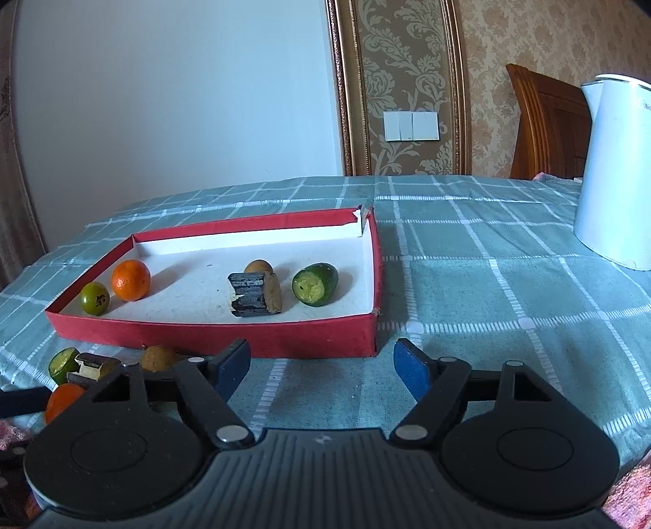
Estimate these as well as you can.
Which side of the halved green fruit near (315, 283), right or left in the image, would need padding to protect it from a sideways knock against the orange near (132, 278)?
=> left
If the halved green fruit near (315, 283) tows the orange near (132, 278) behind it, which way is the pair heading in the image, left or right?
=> right
